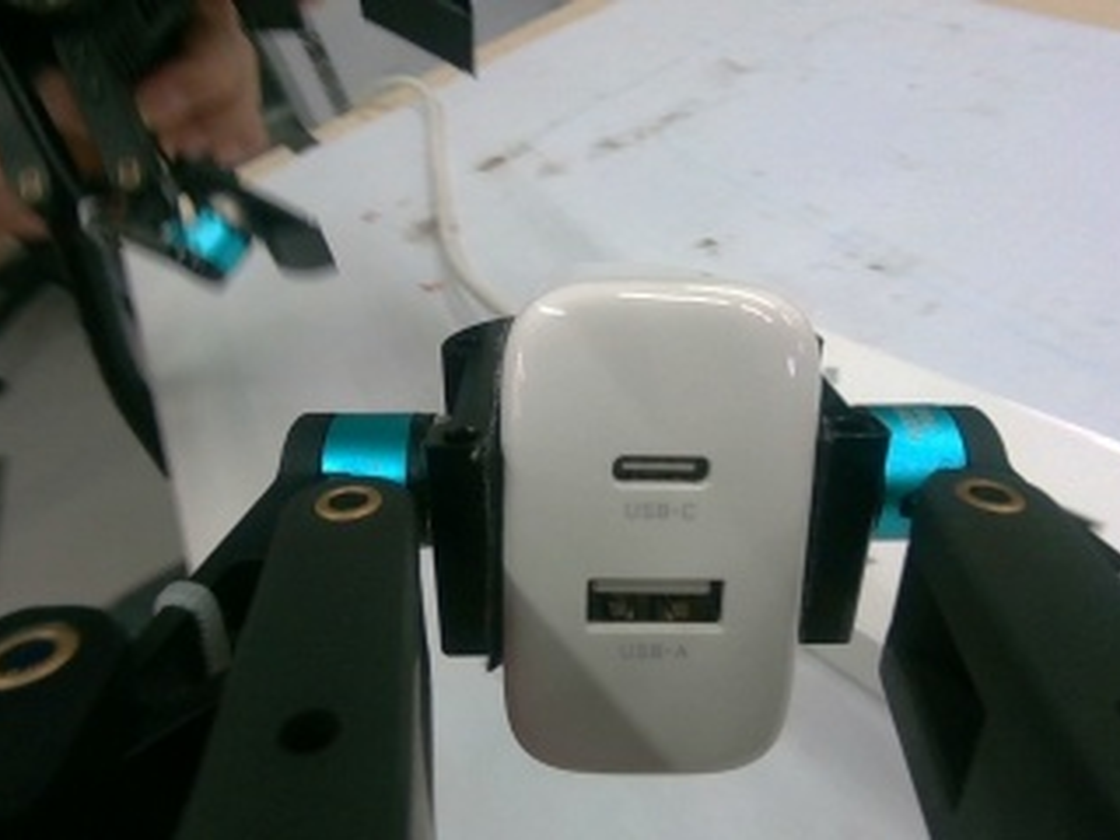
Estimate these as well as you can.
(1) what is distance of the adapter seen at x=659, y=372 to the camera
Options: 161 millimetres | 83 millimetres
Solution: 83 millimetres
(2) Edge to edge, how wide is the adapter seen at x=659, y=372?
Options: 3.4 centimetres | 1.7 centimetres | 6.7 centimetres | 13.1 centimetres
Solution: 3.4 centimetres
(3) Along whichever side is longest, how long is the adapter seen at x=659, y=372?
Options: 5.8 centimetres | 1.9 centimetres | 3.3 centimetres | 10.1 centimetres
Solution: 5.8 centimetres
